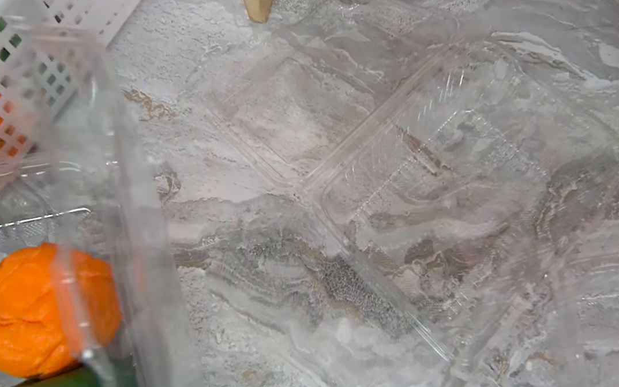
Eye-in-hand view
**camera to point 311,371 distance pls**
Approx. 24.7 cm

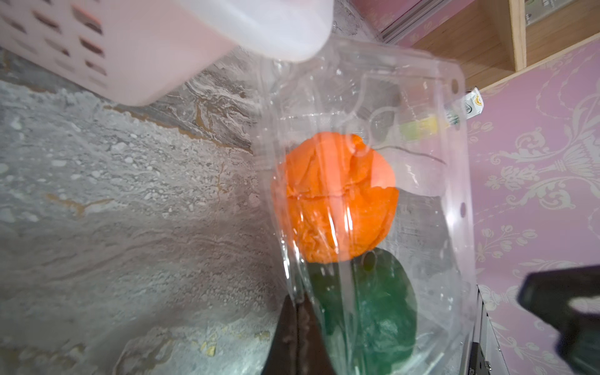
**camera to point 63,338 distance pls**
Approx. 8.0 cm

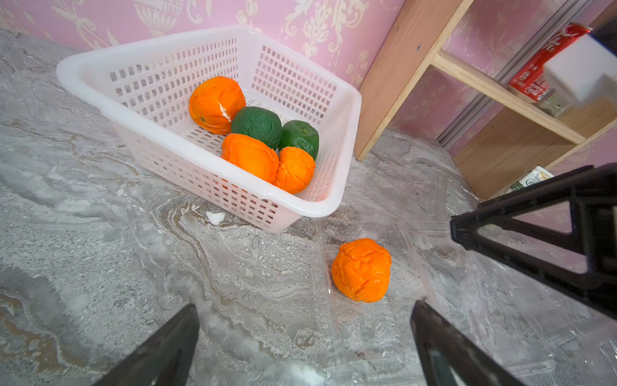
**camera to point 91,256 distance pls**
Approx. 19.3 cm

